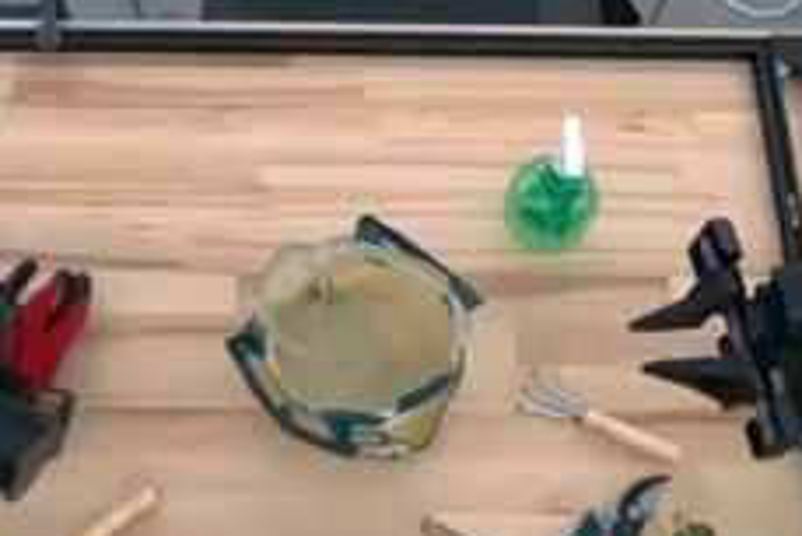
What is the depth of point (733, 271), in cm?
85.8
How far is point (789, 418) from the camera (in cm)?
79.2
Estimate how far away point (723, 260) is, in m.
0.88
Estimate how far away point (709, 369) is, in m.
0.82
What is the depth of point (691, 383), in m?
0.84
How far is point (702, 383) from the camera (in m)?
0.84
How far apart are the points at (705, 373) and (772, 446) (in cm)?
6.8
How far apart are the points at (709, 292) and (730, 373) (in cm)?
6.4
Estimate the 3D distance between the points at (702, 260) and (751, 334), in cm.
9.0
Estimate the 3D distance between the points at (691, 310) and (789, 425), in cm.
11.0
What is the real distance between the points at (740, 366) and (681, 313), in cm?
6.0
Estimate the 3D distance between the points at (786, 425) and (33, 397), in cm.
56.1
